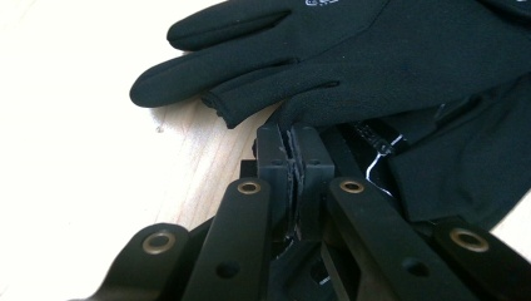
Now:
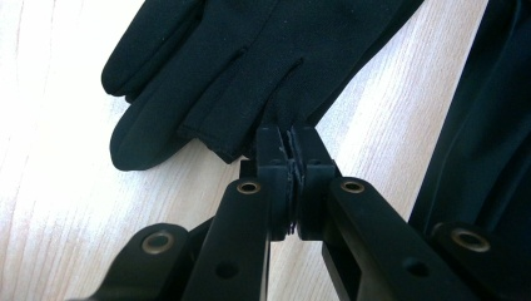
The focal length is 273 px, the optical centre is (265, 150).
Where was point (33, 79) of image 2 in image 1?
[122, 218]
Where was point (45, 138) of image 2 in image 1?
hidden
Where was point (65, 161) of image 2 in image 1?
out of view
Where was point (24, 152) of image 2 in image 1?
out of view
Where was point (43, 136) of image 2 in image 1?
hidden
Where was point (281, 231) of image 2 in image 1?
on the gripper
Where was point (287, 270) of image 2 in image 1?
out of view
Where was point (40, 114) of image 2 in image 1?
hidden
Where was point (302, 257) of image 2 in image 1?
out of view
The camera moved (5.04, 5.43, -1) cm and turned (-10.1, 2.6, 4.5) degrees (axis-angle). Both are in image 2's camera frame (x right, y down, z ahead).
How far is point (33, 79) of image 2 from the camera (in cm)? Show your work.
Same point in image 1: (122, 218)
Lens distortion: small
Corrected for the turn = (122, 218) rotated by (10.1, -2.6, -4.5) degrees = (115, 181)
Parallax in y = 181 - 79 = 102 px
Pixels from centre = 181 - 150 = 31 px
Depth = (focal length * move down - pixels from centre * move ahead) / parallax = (273 * 5.43 - 31 * (-1)) / 102 = (1482.39 - (-31)) / 102 = 1513.39 / 102 = 14.8 cm
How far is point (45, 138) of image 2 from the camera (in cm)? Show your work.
Same point in image 1: hidden, so can't triangulate
Estimated depth ~ 14.8 cm
